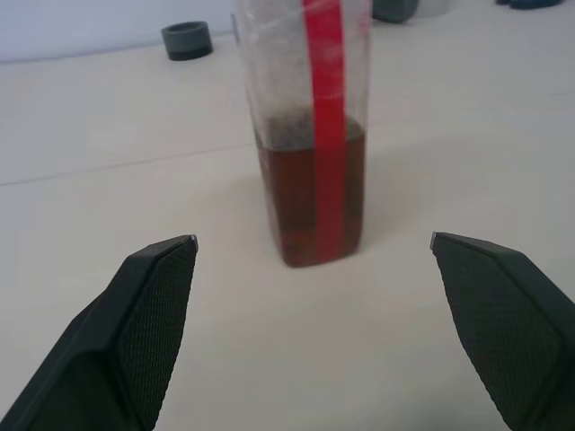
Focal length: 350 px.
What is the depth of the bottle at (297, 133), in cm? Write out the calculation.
Physical span ≈ 4.9 cm
Opposite edges: (254, 133), (365, 133)
Span in the image = 365 - 254 = 111 px
Distance from the camera = focal length × physical span / span in the image = 350 × 4.9 / 111 = 15.5 cm
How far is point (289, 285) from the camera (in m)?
0.171
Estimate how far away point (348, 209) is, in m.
0.170
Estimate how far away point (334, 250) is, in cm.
18.0
